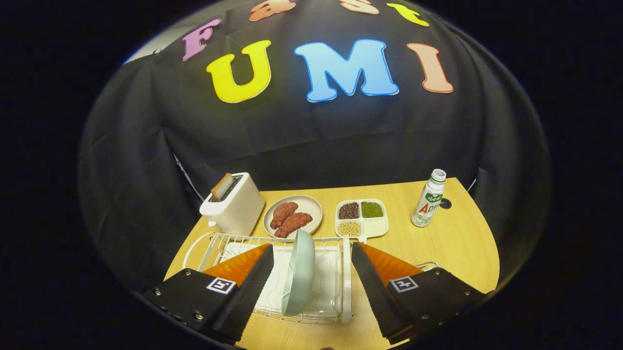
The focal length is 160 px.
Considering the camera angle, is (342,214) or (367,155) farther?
(367,155)

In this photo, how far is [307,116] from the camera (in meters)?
0.570

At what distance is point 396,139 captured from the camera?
57.9 centimetres

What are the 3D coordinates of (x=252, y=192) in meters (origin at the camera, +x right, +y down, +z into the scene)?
(-0.203, 0.068, 0.525)

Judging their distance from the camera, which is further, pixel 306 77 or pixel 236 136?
pixel 236 136

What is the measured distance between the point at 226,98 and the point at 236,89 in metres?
0.060

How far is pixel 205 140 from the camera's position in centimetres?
64.1

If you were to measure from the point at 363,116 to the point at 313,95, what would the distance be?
0.200 metres

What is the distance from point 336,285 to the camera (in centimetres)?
27.4

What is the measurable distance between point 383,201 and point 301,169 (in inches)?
14.73

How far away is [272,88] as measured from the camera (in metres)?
0.513

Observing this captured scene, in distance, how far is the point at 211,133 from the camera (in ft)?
2.038

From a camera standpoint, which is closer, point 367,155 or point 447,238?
point 447,238

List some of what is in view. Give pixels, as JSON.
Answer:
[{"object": "pale green plate", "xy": [299, 272]}, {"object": "white wire dish rack", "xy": [336, 275]}]

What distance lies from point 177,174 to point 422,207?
3.743 ft

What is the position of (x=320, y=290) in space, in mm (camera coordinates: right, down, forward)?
(17, 292, 272)

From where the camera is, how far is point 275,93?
0.524m

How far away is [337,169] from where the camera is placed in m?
0.688
